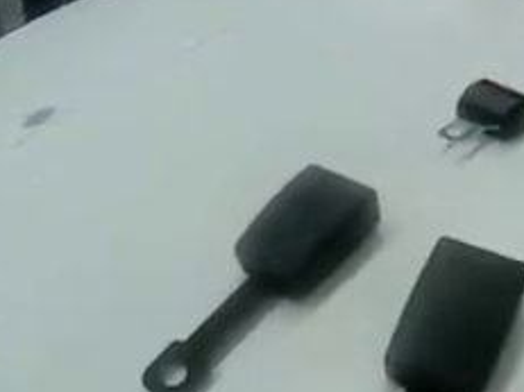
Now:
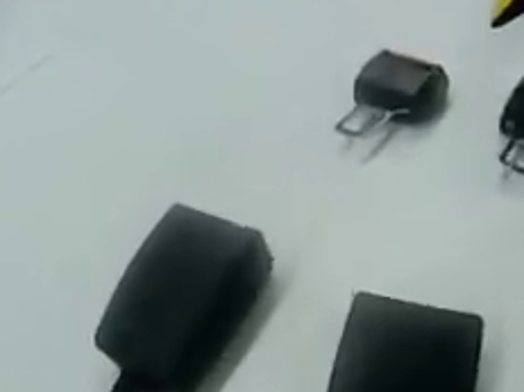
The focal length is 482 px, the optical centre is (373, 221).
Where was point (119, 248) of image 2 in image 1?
[255, 195]
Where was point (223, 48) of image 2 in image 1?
[350, 61]
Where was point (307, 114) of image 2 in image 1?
[417, 120]
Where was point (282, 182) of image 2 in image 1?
[392, 166]
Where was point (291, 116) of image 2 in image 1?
[404, 120]
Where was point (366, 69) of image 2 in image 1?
[467, 91]
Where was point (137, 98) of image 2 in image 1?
[276, 90]
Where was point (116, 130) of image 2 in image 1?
[258, 112]
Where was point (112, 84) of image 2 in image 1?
[253, 77]
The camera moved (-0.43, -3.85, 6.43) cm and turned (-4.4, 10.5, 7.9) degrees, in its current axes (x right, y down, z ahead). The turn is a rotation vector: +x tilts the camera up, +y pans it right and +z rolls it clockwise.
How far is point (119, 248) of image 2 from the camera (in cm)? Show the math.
Same point in image 1: (255, 195)
Lens distortion: too large to triangulate
Depth by eye ≈ 22.0 cm
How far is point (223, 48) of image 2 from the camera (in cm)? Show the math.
Same point in image 1: (350, 61)
Lens distortion: too large to triangulate
Depth by eye ≈ 35.7 cm
